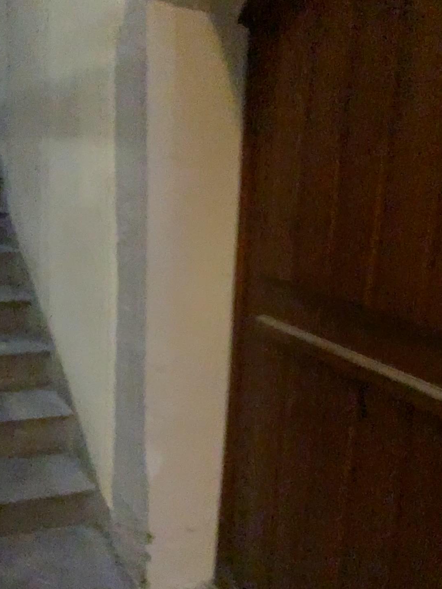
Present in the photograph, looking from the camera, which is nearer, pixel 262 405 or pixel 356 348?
pixel 356 348

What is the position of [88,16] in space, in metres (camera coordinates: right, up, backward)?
(-0.42, 0.88, -2.10)

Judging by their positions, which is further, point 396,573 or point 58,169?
point 58,169

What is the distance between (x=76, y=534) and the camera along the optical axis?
227 cm

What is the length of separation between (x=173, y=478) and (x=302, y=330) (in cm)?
67

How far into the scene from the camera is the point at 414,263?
1199 millimetres

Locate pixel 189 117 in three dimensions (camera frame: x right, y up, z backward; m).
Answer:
(-0.08, 0.47, -1.73)

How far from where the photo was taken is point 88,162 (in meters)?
2.18

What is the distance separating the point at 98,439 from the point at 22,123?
5.47ft

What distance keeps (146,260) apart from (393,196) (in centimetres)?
76

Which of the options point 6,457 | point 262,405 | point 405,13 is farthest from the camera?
point 6,457

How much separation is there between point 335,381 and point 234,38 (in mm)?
955

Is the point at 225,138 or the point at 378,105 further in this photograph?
the point at 225,138

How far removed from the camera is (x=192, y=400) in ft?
6.20

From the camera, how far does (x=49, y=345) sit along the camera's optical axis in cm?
285

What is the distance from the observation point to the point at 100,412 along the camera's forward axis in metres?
2.27

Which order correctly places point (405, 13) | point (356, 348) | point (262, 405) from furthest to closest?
point (262, 405) > point (356, 348) > point (405, 13)

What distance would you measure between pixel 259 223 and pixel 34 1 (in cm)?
175

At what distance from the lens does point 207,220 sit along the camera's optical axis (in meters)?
1.81

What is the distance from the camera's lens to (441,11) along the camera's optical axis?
3.72 feet

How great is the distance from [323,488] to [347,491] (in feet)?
0.31

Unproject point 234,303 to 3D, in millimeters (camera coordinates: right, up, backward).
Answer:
(40, -24, -1850)

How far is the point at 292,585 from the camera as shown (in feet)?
5.24
